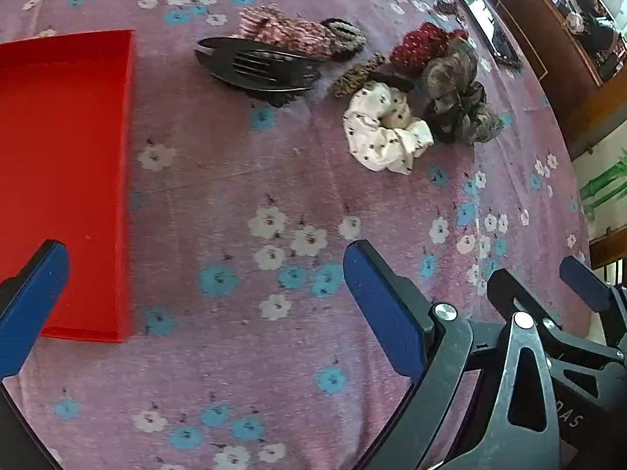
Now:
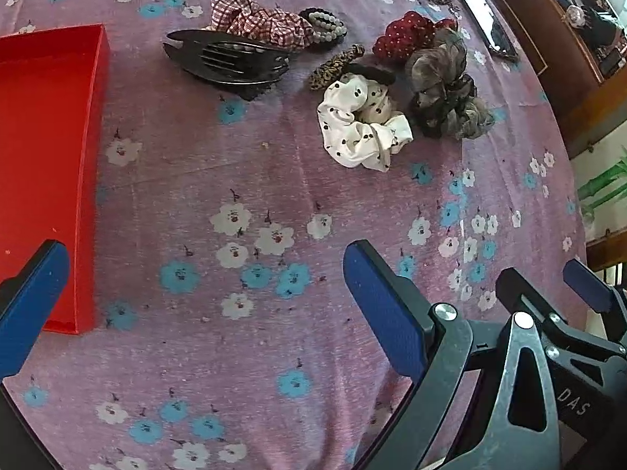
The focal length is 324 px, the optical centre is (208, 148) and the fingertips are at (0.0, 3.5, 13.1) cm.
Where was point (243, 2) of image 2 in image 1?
[270, 11]
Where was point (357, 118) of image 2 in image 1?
[381, 123]
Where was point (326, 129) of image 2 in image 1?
[351, 134]
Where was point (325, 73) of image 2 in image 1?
[351, 82]
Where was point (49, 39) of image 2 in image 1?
[74, 43]
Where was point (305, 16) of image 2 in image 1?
[326, 25]
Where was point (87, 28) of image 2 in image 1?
[116, 33]
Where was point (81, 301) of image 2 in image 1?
[122, 309]
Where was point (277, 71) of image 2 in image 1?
[309, 79]
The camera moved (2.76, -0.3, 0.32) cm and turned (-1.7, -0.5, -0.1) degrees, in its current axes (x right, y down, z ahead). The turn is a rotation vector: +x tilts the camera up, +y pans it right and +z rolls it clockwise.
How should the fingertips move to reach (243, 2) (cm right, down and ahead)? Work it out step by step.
In image 1: (270, 11)
Lens distortion: too large to triangulate
Estimated depth ≈ 25.8 cm
Right of the camera ≈ 3.1 cm
Down from the camera ≈ -12.6 cm
From the fingertips = (right, down, depth) - fingertips = (3.1, -12.6, 25.8) - (0.0, 3.5, 13.1) = (3.1, -16.1, 12.7) cm
Would the fingertips close on that exact spot? no
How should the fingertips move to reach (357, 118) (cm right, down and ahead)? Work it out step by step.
In image 1: (381, 123)
Lens distortion: too large to triangulate
Estimated depth ≈ 23.8 cm
Right of the camera ≈ 11.9 cm
Down from the camera ≈ -2.4 cm
From the fingertips = (right, down, depth) - fingertips = (11.9, -2.4, 23.8) - (0.0, 3.5, 13.1) = (11.9, -5.9, 10.7) cm
Would the fingertips close on that exact spot? no
